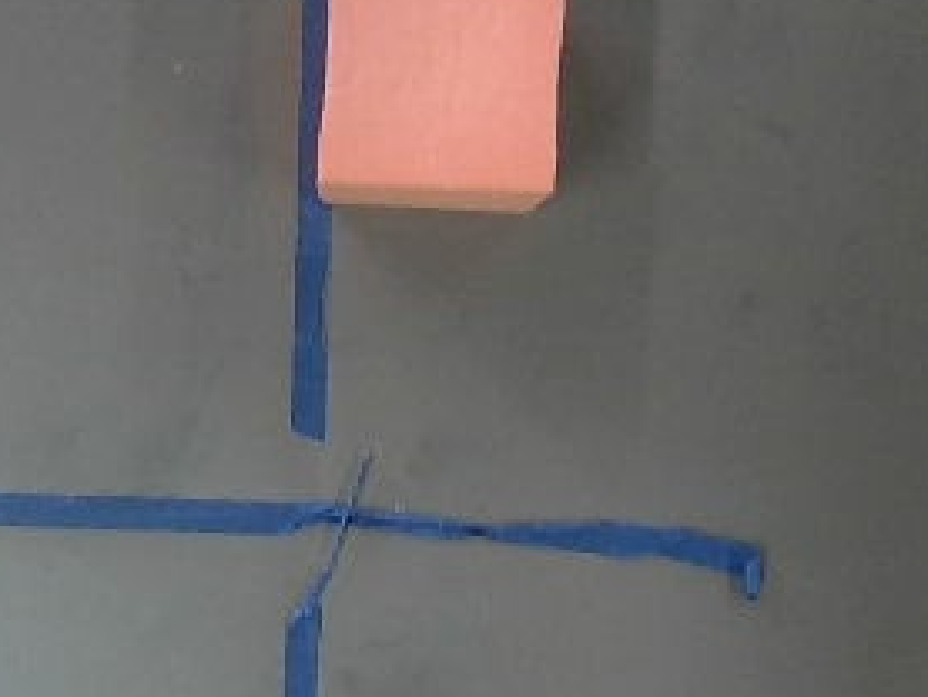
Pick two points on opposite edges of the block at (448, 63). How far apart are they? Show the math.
Physical size ≈ 5.7 cm
Edges: (327, 56), (558, 70)
Size in pixels = √((558 − 327)² + (70 − 56)²) = 231 px
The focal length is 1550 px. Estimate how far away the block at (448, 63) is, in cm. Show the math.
Distance from the camera = focal length × physical size ÷ size in pixels = 1550 × 5.7 ÷ 231 = 38.2 cm
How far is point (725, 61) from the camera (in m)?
0.438
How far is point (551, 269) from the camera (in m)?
0.448
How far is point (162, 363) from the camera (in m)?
0.452
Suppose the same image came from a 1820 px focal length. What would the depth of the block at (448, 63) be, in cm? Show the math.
Distance from the camera = focal length × physical size ÷ size in pixels = 1820 × 5.7 ÷ 231 = 44.9 cm
